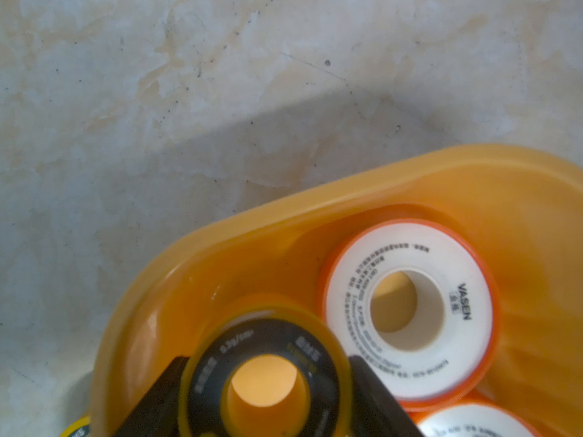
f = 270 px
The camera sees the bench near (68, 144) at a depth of 14 cm.
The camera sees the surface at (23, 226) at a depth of 14 cm.
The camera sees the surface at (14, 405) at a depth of 13 cm.
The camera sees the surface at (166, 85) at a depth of 15 cm.
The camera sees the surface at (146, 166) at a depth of 14 cm.
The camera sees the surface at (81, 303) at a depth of 14 cm.
